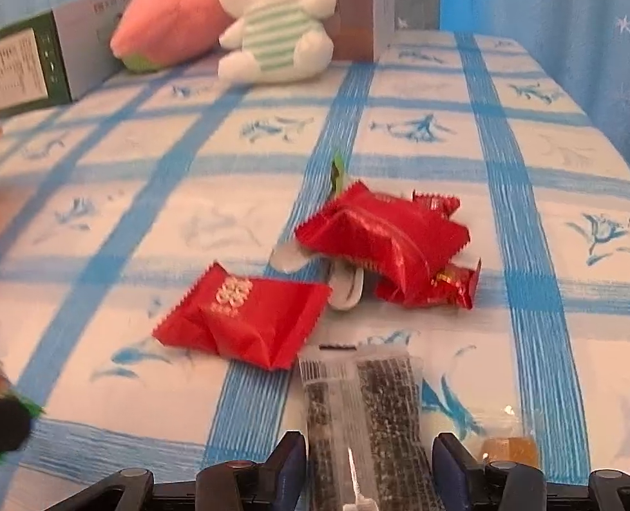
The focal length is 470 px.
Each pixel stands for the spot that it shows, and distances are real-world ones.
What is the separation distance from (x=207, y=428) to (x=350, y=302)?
84 mm

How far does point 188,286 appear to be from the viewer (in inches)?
9.82

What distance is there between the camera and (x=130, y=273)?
0.865 ft

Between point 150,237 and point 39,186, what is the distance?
16.9cm

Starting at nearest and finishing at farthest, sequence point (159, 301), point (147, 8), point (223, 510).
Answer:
point (223, 510) < point (159, 301) < point (147, 8)

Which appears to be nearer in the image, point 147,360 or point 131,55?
point 147,360

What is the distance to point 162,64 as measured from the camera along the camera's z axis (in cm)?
56.1

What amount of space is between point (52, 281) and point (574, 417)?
290mm

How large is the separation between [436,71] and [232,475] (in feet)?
1.580

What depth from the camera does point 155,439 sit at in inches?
7.07

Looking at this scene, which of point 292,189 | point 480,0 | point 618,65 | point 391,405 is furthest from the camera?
point 480,0

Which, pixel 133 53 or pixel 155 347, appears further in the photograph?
pixel 133 53

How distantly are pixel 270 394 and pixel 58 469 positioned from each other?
0.100 metres

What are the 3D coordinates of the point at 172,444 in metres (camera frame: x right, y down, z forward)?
(-0.059, 0.073, 0.177)

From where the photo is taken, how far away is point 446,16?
650mm

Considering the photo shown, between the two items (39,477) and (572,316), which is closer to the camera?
(39,477)

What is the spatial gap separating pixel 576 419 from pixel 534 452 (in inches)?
1.31

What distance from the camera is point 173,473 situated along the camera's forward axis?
0.167 metres

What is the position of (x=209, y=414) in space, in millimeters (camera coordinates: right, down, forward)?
(-44, 64, 187)

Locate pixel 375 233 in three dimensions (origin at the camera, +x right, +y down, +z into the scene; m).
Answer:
(0.026, -0.009, 0.205)

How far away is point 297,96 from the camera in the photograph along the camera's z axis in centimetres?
43.2

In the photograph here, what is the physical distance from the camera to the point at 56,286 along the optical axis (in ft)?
0.863

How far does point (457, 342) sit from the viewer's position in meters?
0.203
